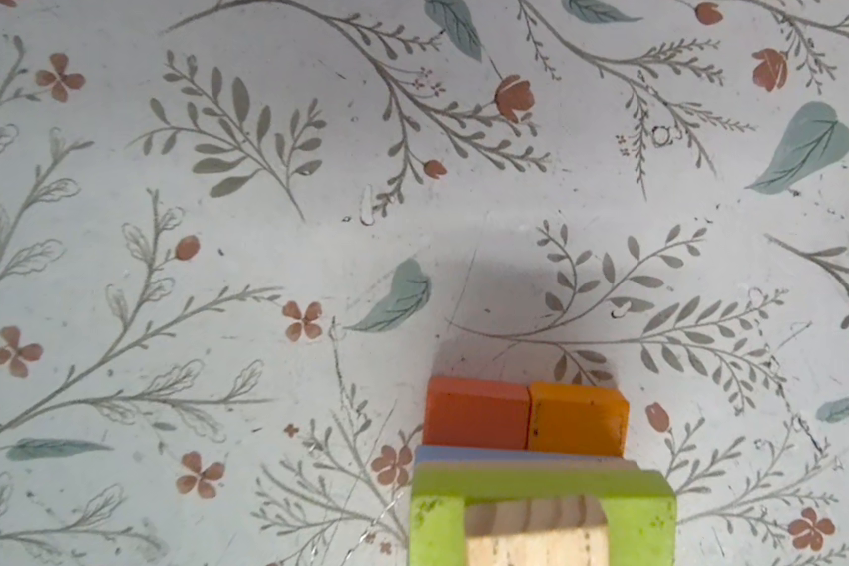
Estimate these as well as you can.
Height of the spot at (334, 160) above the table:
0.0 cm
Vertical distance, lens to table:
20.2 cm
